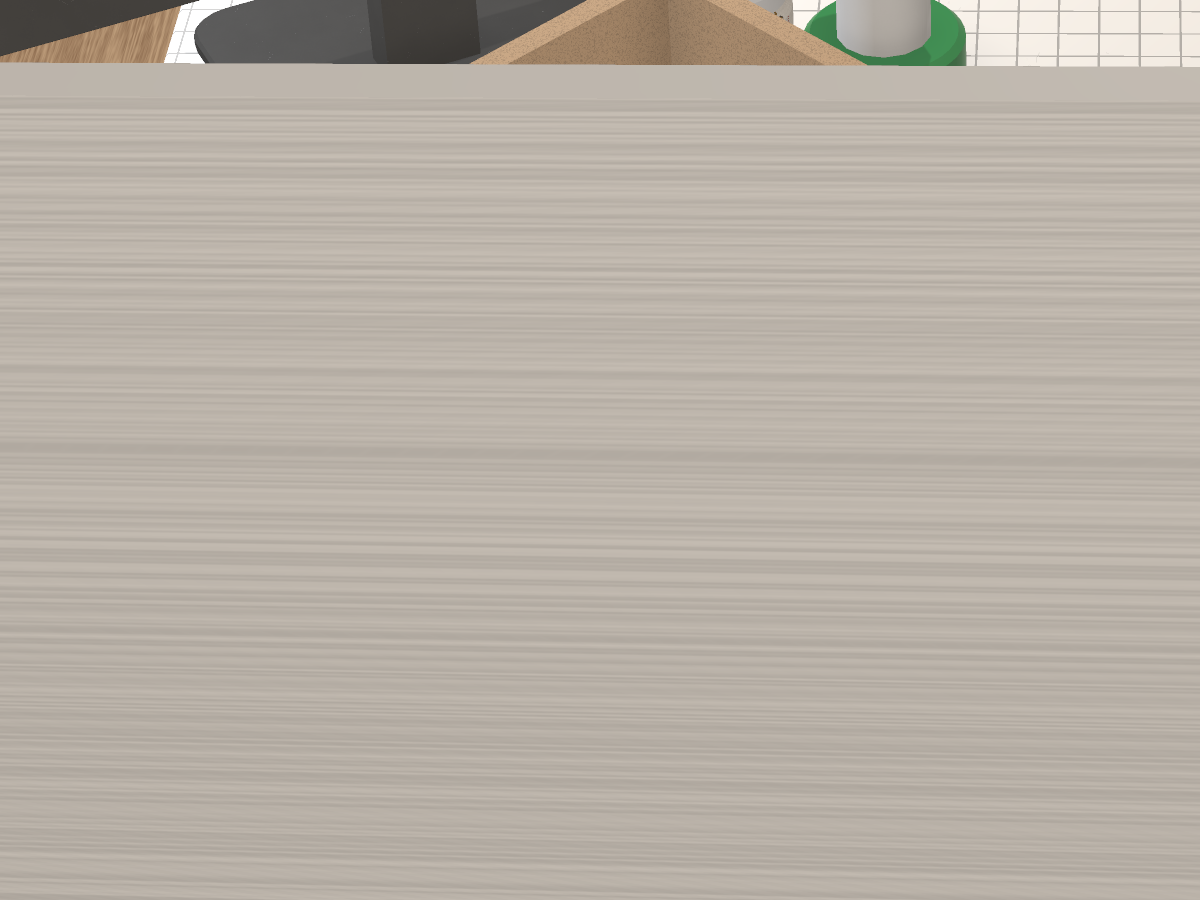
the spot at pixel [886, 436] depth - 5.1 feet
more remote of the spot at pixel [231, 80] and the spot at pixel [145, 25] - the spot at pixel [145, 25]
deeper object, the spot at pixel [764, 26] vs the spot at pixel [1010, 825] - the spot at pixel [764, 26]
